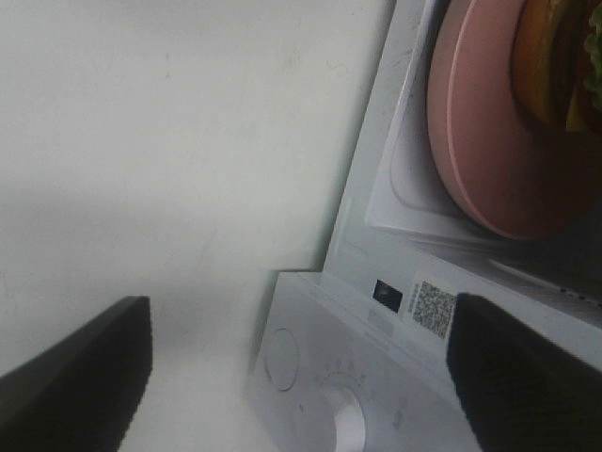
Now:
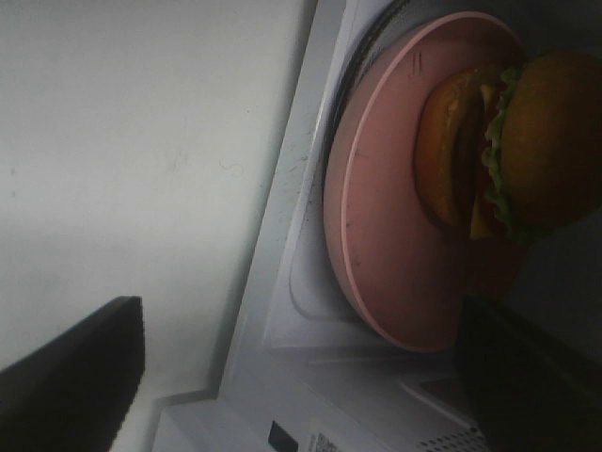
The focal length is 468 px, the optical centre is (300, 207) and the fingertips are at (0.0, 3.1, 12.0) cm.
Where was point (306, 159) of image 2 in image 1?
[411, 53]
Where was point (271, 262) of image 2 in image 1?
[374, 150]
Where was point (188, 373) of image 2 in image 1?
[296, 254]
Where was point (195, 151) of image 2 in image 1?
[307, 49]
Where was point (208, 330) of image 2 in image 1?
[313, 219]
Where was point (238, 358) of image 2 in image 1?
[343, 234]
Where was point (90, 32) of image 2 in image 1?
out of view
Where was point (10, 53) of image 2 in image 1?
out of view
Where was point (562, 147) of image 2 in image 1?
out of view
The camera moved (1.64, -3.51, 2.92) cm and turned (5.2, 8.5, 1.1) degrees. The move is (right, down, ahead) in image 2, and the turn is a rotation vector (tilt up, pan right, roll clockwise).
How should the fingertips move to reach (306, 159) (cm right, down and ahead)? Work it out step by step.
Match in image 1: (411, 53)
Lens distortion: small
With the camera's turn undone = (411, 53) rotated by (-5.2, -8.5, -1.1) degrees = (335, 100)
Shift in y = 100 − 159 = -59 px
Pixels from centre = 100 − 207 = -107 px
Depth = (focal length × move down − pixels from centre × move ahead) ÷ shift = (468 × (-3.51) − (-107) × 2.92) ÷ (-59) = (-1642.68 − (-312.44)) ÷ (-59) = -1330.24 ÷ (-59) = 22.5 cm
Right of the camera = (x − centre x) × depth ÷ focal length = (306 − 300) × 22.5 ÷ 468 = 0.3 cm
Down from the camera = (y − centre y) × depth ÷ focal length = (159 − 207) × 22.5 ÷ 468 = -2.3 cm
Offset = (right, down, depth) − fingertips = (0.3, -2.3, 22.5) − (0.0, 3.1, 12.0) = (0.3, -5.4, 10.5) cm
If I closed now, would that point be between the fingertips? no
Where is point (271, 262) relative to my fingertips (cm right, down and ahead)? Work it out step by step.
Match in image 1: (374, 150)
Lens distortion: small
With the camera's turn undone = (374, 150) rotated by (-5.2, -8.5, -1.1) degrees = (303, 193)
Shift in y = 193 − 262 = -69 px
Pixels from centre = 193 − 207 = -14 px
Depth = (focal length × move down − pixels from centre × move ahead) ÷ shift = (468 × (-3.51) − (-14) × 2.92) ÷ (-69) = (-1642.68 − (-40.88)) ÷ (-69) = -1601.8 ÷ (-69) = 23.2 cm
Right of the camera = (x − centre x) × depth ÷ focal length = (271 − 300) × 23.2 ÷ 468 = -1.4 cm
Down from the camera = (y − centre y) × depth ÷ focal length = (262 − 207) × 23.2 ÷ 468 = 2.7 cm
Offset = (right, down, depth) − fingertips = (-1.4, 2.7, 23.2) − (0.0, 3.1, 12.0) = (-1.4, -0.4, 11.2) cm
If I closed now, would that point be between the fingertips? no
